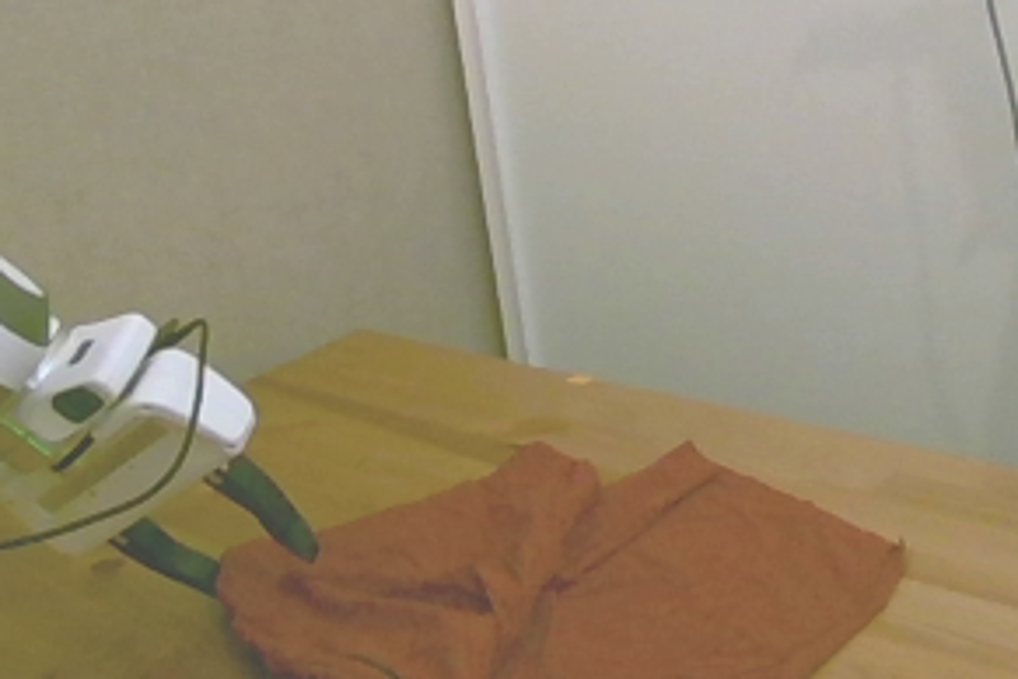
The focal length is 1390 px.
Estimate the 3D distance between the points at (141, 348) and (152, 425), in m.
0.050
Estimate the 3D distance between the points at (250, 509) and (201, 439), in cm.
7.1
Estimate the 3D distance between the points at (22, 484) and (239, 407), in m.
0.169
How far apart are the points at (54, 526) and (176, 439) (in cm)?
14.5
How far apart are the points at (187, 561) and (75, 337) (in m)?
0.185
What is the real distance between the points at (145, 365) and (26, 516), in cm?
16.9
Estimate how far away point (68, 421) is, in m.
0.836
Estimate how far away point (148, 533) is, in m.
0.935
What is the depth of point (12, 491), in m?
0.912
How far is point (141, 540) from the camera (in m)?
0.931
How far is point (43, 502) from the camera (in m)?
0.918
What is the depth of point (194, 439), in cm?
85.1
